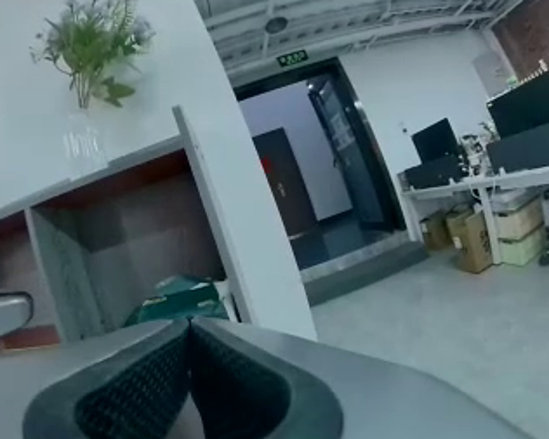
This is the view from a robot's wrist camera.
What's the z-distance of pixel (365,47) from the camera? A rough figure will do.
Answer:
330 centimetres
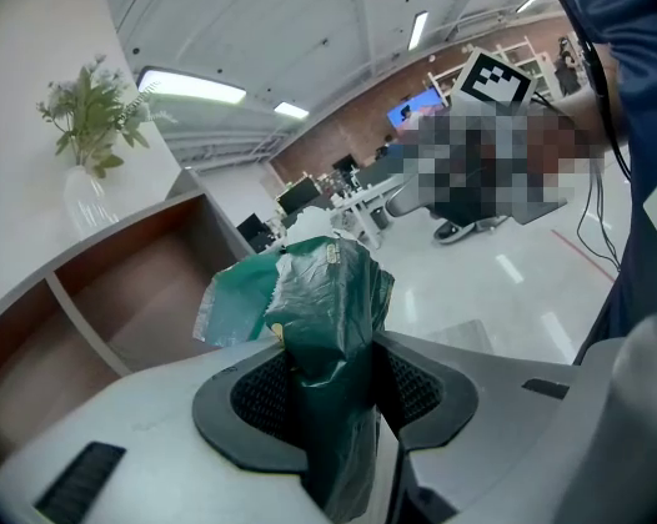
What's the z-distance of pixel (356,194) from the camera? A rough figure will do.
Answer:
228 centimetres
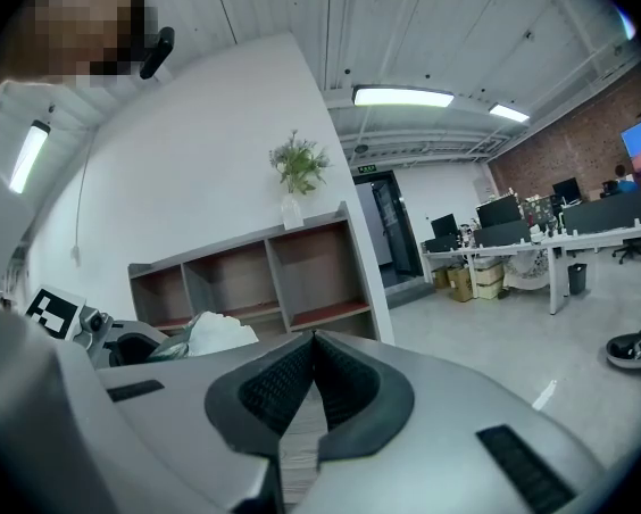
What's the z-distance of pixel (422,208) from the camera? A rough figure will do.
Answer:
341 centimetres
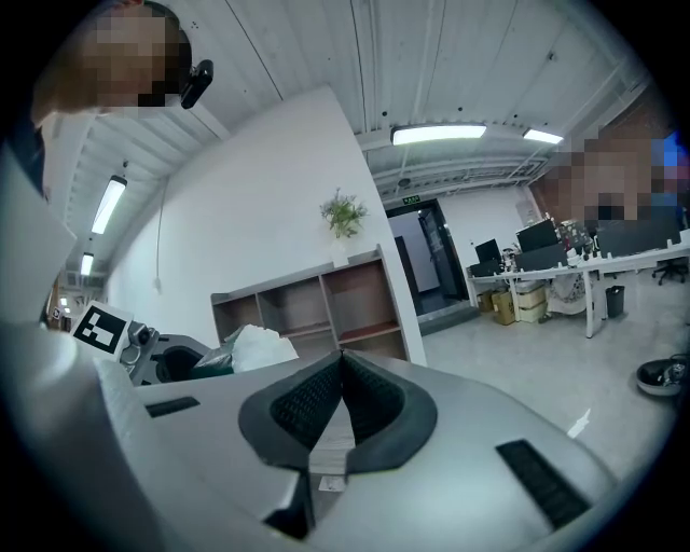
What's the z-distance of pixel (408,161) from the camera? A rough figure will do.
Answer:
221 centimetres
